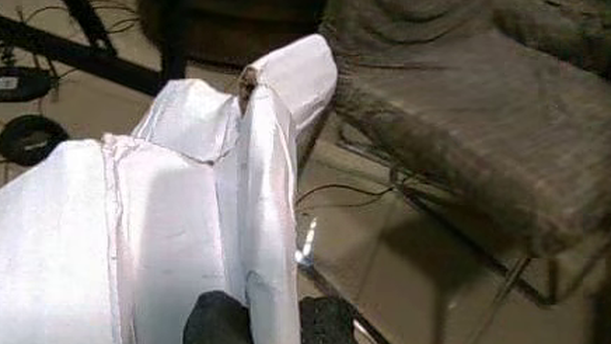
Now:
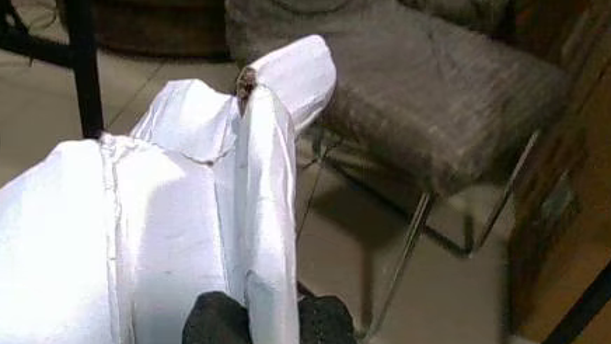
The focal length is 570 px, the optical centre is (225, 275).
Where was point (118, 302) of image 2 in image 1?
moved
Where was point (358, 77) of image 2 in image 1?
[456, 119]
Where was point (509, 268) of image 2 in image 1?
[597, 325]
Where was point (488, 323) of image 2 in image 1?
out of view
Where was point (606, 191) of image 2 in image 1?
out of view
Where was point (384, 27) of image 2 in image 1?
[486, 61]
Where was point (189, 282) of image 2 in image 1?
moved
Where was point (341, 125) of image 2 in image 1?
[434, 169]
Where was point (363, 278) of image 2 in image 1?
[435, 322]
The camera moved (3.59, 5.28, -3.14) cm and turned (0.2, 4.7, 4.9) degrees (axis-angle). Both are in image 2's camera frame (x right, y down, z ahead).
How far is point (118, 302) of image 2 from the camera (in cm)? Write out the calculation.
Same point in image 1: it moved, so can't triangulate
Estimated depth ≈ 12.4 cm
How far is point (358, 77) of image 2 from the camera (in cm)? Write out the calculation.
Same point in image 1: (456, 119)
Lens distortion: small
Corrected for the turn = (456, 119) rotated by (-0.2, -4.7, -4.9) degrees = (390, 109)
Disparity in x = 390 - 358 = 32 px
Pixels from centre = 390 - 225 = 165 px
Depth = (focal length * move right - pixels from centre * move ahead) / disparity = (570 * 3.59 - 165 * (-3.14)) / 32 = (2046.3 - (-518.1)) / 32 = 2564.4 / 32 = 80.1 cm
